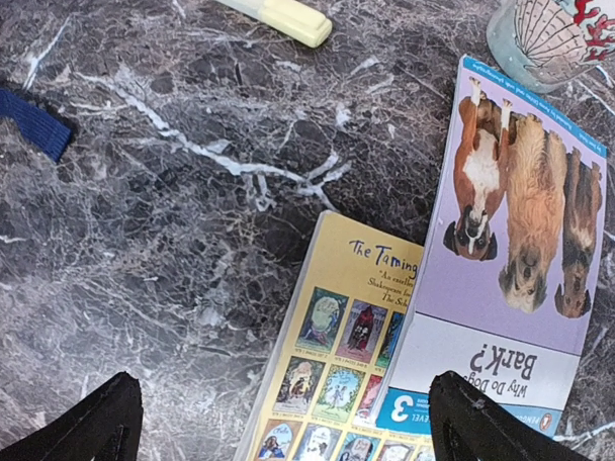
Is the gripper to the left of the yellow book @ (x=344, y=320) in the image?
yes

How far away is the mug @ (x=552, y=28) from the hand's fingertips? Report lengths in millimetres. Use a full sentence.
The gap from the gripper tips to the mug @ (x=552, y=28) is around 234 millimetres.

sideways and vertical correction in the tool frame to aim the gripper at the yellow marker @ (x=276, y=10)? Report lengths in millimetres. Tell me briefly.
Go 6 millimetres to the left and 124 millimetres up.

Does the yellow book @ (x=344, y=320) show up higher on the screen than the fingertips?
Yes.

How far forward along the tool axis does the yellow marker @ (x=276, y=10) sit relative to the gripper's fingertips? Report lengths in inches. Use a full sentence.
To be level with the yellow marker @ (x=276, y=10), the gripper must still advance 6.6 inches.

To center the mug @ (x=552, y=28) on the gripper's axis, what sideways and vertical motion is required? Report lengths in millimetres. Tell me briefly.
Shift 159 millimetres to the right and 130 millimetres up.

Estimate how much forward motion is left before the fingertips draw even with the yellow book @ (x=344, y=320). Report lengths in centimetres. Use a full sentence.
The axial distance from the jaws to the yellow book @ (x=344, y=320) is 7.1 centimetres.

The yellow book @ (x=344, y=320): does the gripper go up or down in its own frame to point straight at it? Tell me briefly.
The gripper should go down.

